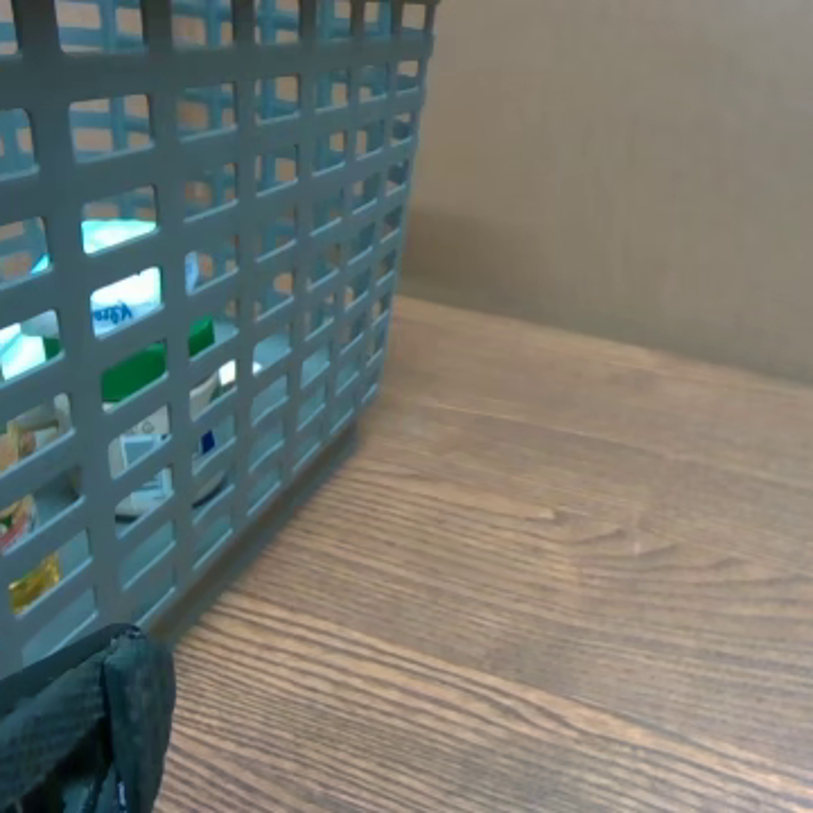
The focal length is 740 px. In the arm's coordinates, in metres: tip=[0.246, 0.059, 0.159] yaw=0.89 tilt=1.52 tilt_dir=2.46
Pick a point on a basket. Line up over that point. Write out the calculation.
Basket: pixel (247, 77)
Going straight down, the gripper lands: below the picture
Error right in the picture ≈ -0.084 m
Error up in the picture ≈ 0.165 m
Picture right, in the arm's axes = (cos(yaw), sin(yaw)) = (cos(0.89), sin(0.89)) = (0.629, 0.777)
Picture up, in the arm's axes = (-sin(yaw), cos(yaw)) = (-0.777, 0.629)
Move = error right * picture right + error up * picture up = -0.084 * (0.629, 0.777) + 0.165 * (-0.777, 0.629) = (-0.181, 0.039) m
New position = tip + move = (0.246, 0.059) + (-0.181, 0.039) = (0.065, 0.098) m
Length of the move = sqrt((-0.181)^2 + 0.039^2) = 0.185 m
Lined up to begin with (within 0.02 m)? 0.185 >= 0.02, so no
